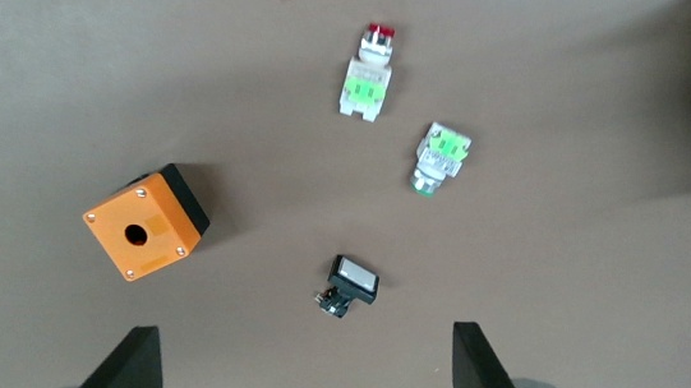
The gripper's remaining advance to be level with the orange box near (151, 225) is twenty-eight centimetres.
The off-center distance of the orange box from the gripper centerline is sixteen centimetres left.
